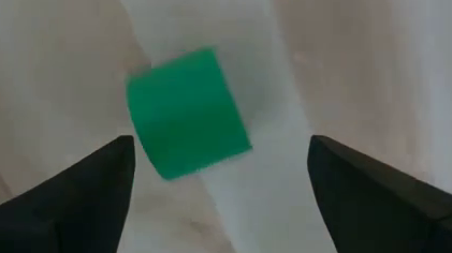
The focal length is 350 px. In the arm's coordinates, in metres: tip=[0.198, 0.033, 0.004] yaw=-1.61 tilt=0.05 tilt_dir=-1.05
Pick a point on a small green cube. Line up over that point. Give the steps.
Small green cube: at (186, 115)
Going straight down, the gripper lands at: (224, 150)
Error right in the picture ≈ -0.012 m
Error up in the picture ≈ 0.015 m
Picture right, in the arm's axes = (cos(yaw), sin(yaw)) = (cos(-1.61), sin(-1.61)) = (-0.039, -0.999)
Picture up, in the arm's axes = (-sin(yaw), cos(yaw)) = (0.999, -0.039)
Move = error right · picture right + error up · picture up = -0.012 · (-0.039, -0.999) + 0.015 · (0.999, -0.039) = (0.015, 0.011) m
Target = tip + move = (0.198, 0.033) + (0.015, 0.011) = (0.213, 0.044) m
Length of the move = √(0.015² + 0.011²) = 0.019 m
Already lined up (within 0.02 m)? 0.019 < 0.02, so yes
